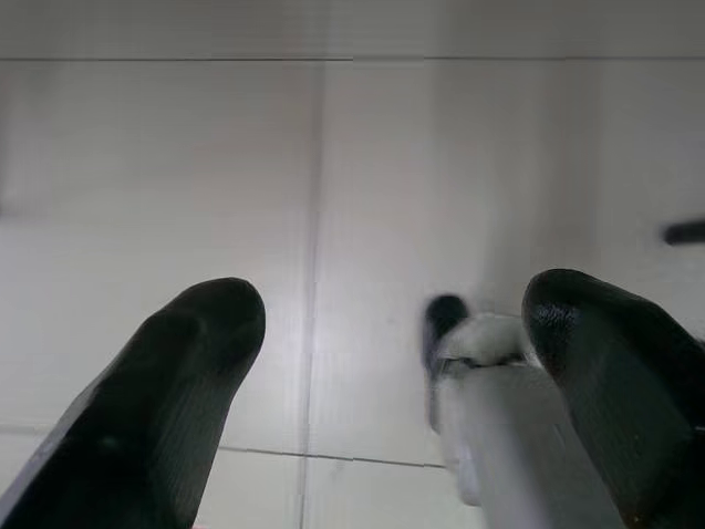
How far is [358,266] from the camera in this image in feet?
2.074

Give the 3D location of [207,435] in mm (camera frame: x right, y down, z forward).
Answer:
(-24, 28, 75)

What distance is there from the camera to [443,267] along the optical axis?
62.4 centimetres

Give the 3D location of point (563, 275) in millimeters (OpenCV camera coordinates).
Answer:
(44, 2, 92)

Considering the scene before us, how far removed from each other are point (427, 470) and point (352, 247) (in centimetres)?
33.0

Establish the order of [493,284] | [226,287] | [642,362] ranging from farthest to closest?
[493,284] > [226,287] > [642,362]

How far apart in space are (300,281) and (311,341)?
0.086 m

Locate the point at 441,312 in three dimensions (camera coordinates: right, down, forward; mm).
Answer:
(118, 63, 597)

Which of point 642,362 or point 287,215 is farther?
point 287,215

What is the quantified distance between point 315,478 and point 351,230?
1.166ft

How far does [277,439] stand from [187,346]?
0.625m

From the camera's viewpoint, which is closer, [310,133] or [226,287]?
[226,287]

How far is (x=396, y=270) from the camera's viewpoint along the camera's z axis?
2.060 feet

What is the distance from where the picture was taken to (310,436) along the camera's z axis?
0.638m

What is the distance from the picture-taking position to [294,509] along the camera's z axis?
2.095 ft

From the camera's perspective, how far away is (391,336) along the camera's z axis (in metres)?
0.628

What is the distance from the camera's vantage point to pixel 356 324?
0.632 meters

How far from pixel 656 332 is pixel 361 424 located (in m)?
0.605

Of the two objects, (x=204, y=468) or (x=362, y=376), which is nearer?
(x=204, y=468)

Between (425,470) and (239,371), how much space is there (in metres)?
0.611

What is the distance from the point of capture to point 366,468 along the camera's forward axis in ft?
2.081

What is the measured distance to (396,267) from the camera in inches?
24.73

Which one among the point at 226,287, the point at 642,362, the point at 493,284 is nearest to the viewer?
the point at 642,362
